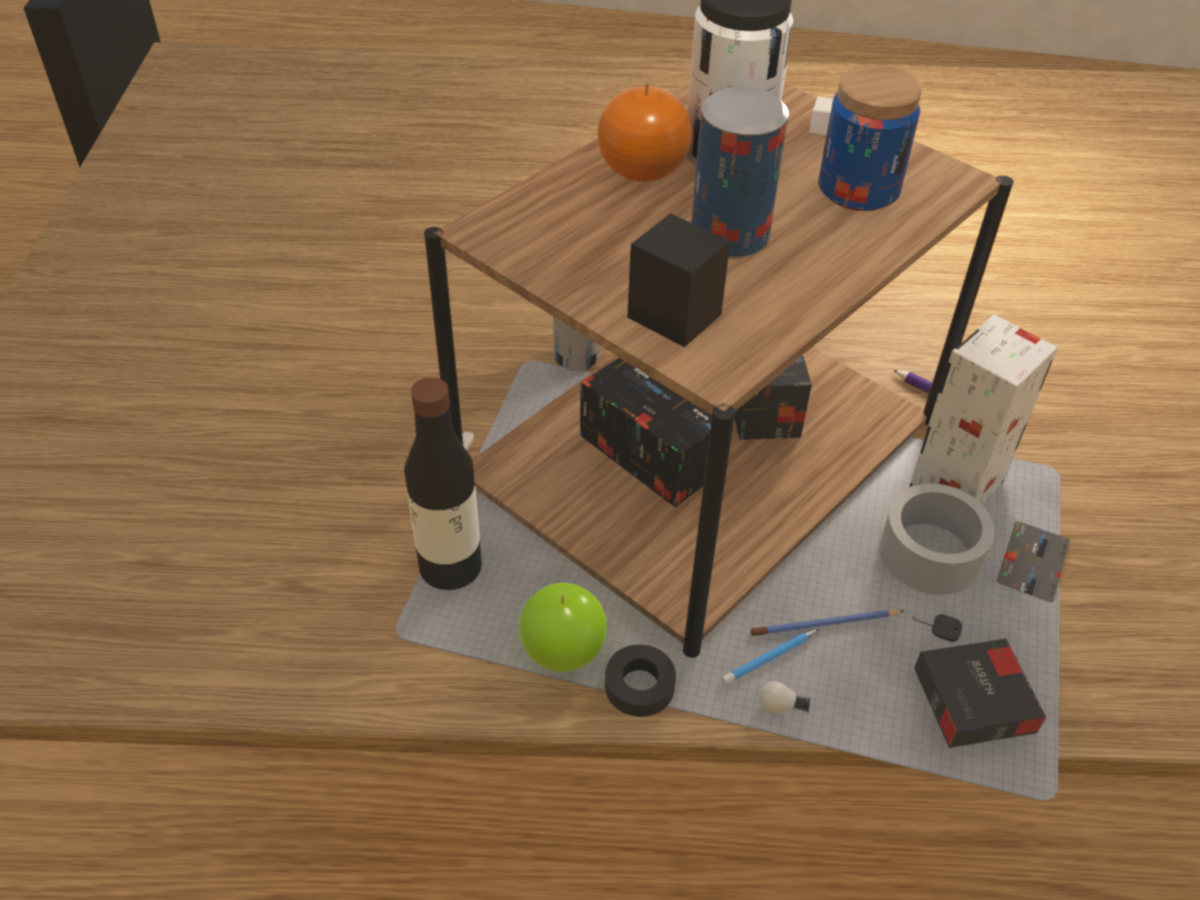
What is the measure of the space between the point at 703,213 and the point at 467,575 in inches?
15.78

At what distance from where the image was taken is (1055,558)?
1134 mm

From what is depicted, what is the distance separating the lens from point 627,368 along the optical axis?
1180mm

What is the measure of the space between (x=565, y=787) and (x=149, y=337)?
1.056 meters

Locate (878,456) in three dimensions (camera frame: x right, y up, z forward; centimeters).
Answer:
(28.9, -0.7, 121.0)

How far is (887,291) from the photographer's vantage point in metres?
1.417

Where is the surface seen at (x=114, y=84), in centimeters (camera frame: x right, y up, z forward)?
(-98.8, 74.4, 237.4)

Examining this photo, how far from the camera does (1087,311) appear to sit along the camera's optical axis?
139.8 cm

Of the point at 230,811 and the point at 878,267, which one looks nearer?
the point at 878,267

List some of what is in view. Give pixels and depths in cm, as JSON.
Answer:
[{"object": "key", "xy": [943, 626], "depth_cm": 107.3}]

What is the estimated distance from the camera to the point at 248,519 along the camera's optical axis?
1.151 metres

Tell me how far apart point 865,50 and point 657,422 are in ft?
9.948

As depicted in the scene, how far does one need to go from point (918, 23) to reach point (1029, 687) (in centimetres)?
326.6

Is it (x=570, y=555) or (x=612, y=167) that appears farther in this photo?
(x=570, y=555)

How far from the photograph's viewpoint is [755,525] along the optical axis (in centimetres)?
114.3

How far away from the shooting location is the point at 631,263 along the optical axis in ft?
2.827

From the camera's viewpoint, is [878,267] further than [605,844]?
No

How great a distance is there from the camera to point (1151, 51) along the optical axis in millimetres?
3710
